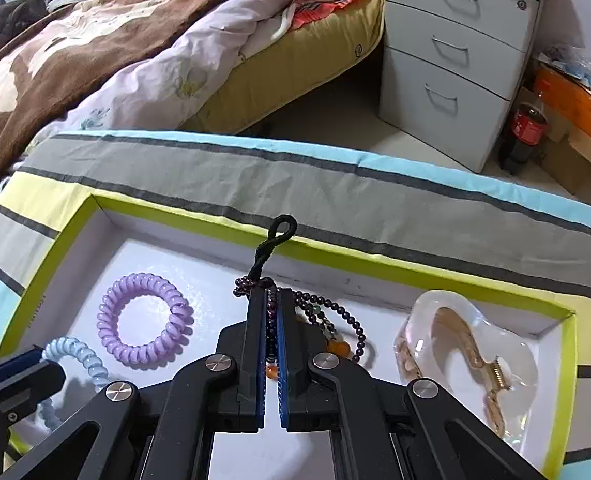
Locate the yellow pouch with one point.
I'd need a view that shows the yellow pouch, and this one doesn't.

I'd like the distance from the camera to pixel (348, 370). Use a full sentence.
In this image, the depth of pixel (348, 370) is roughly 7.7 cm.

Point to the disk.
I don't see the disk anywhere in the frame.

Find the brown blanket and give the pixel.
(114, 17)

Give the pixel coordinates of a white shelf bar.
I can't find the white shelf bar in this picture.

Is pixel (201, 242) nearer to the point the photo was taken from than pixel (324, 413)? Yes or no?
No

